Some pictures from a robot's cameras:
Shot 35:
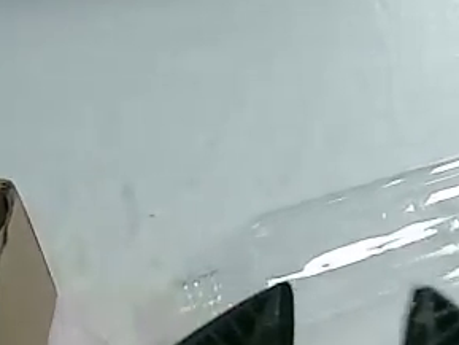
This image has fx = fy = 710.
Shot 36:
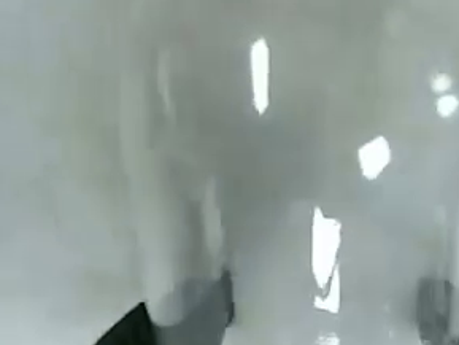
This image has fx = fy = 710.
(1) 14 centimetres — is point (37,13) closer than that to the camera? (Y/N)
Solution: Y.
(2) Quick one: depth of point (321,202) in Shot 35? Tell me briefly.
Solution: The depth of point (321,202) in Shot 35 is 25.4 centimetres.
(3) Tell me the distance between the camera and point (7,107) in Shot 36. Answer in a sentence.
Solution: The photo places point (7,107) in Shot 36 at a depth of 11.7 centimetres.
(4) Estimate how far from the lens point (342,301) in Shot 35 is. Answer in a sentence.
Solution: From the lens, point (342,301) in Shot 35 is about 22.6 centimetres away.
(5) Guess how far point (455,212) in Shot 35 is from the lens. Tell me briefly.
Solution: Point (455,212) in Shot 35 sits 24.5 centimetres from the camera.
